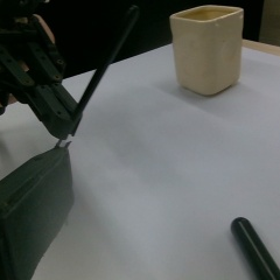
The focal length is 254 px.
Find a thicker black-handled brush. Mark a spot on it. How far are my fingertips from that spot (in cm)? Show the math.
Where the fingertips would meet: at (191, 154), depth ~ 11.2 cm
Thicker black-handled brush: at (257, 248), depth ~ 17.3 cm
Forward = object depth - fingertip depth = 17.3 - 11.2 = 6.1 cm
Right of the fingertips ~ 5.0 cm
Down from the fingertips ~ 6.8 cm
Straight-line distance = sqrt(forward**2 + right**2 + down**2) = sqrt(6.1**2 + 5.0**2 + 6.8**2) = 10.4 cm
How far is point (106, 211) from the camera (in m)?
0.232
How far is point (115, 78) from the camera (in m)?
0.484
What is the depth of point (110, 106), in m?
0.394
